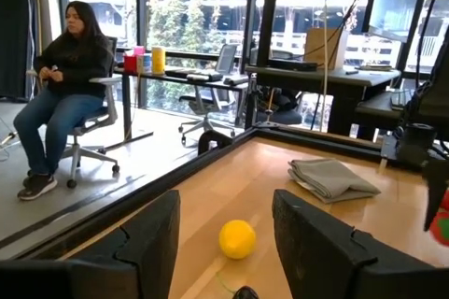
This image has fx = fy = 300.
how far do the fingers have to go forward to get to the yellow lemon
7.9 inches
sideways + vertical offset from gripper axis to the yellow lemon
right: 1.3 inches, then down: 6.0 inches
